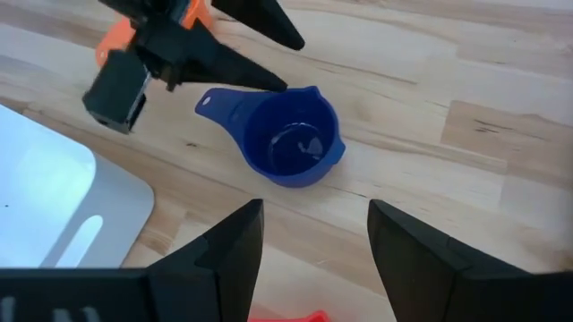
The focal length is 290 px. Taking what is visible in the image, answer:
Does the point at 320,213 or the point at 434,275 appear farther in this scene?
the point at 320,213

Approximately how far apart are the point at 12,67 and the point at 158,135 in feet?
0.875

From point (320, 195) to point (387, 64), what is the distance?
0.447 feet

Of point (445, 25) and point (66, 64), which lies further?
point (66, 64)

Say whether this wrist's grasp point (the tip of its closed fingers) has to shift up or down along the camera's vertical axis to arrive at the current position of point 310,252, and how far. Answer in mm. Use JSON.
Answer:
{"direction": "down", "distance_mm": 51}

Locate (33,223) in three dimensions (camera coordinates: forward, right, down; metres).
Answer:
(0.289, -0.260, 0.060)

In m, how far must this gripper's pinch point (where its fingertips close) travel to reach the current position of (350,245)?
0.124

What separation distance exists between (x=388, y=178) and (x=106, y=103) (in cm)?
19.4

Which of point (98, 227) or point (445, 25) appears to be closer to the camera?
point (98, 227)

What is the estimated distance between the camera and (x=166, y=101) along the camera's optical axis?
30.6cm

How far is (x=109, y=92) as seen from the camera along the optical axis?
0.140 metres

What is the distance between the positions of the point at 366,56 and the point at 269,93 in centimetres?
11.6

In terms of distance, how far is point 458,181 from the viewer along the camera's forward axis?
0.218 meters

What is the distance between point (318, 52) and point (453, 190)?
0.577 ft

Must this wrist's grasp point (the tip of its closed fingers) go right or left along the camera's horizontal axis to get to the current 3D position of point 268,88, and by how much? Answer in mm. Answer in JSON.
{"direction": "left", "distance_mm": 26}

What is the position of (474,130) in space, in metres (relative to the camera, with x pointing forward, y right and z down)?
(0.228, 0.145, -0.026)

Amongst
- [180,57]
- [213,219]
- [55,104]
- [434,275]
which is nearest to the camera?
[434,275]

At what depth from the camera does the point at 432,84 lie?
0.819ft

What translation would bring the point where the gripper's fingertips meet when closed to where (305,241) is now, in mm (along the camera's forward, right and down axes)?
(119, 1, 42)

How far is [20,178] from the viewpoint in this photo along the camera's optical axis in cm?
31.0

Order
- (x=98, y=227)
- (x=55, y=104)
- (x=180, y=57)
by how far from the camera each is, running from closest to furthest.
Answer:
1. (x=180, y=57)
2. (x=98, y=227)
3. (x=55, y=104)

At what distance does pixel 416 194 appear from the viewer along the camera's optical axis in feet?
0.725

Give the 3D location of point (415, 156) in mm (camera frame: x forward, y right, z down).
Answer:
(232, 100, -6)

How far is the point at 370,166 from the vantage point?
0.237m

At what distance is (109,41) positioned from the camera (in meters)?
0.308

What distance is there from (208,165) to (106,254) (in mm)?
109

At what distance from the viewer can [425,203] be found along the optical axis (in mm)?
218
